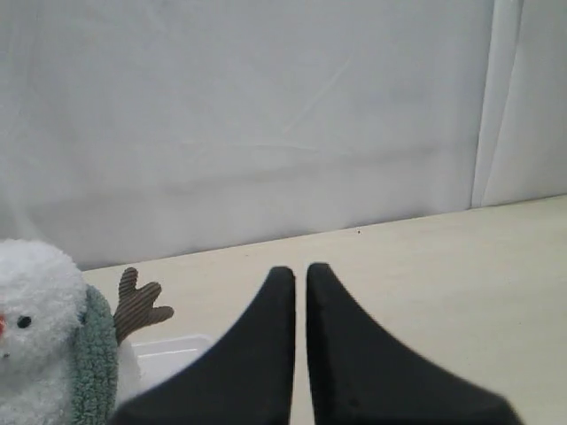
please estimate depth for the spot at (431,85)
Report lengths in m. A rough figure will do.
0.68 m.
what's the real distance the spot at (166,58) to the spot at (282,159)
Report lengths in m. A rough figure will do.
0.23 m.
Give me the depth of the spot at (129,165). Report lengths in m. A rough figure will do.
0.67 m.
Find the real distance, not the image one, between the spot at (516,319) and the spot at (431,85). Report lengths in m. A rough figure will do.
0.36 m.
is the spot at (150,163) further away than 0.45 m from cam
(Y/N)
Y.
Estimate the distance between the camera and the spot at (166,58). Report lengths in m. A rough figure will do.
0.62 m.
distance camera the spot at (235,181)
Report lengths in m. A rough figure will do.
0.70 m.
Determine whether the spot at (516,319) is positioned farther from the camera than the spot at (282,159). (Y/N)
N.
